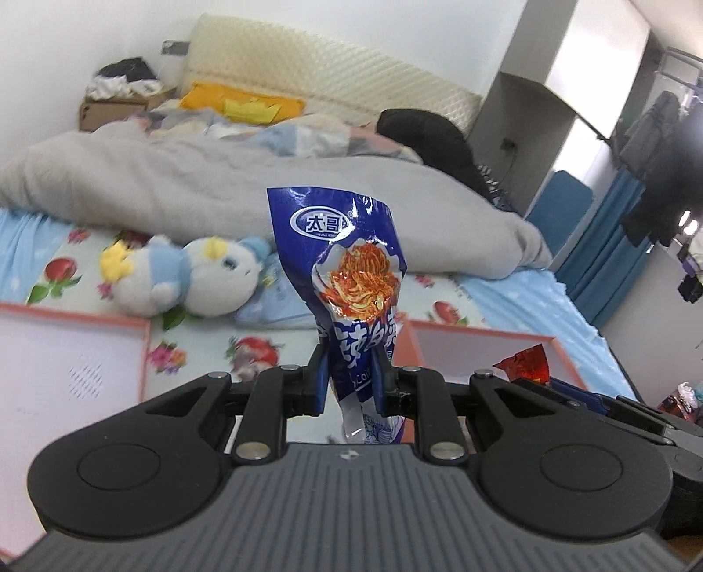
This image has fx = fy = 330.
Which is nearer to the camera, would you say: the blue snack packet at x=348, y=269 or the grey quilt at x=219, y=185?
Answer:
The blue snack packet.
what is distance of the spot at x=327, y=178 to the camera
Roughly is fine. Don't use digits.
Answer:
Thirty-four inches.
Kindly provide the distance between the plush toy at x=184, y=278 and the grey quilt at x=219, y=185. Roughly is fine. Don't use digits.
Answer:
Twelve inches.
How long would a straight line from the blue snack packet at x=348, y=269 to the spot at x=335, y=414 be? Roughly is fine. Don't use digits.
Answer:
Fourteen inches.
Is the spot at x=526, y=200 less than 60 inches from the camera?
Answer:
Nope.
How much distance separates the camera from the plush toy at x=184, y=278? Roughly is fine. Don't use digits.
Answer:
Seventeen inches.
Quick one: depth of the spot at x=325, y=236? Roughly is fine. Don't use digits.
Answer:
Five inches.
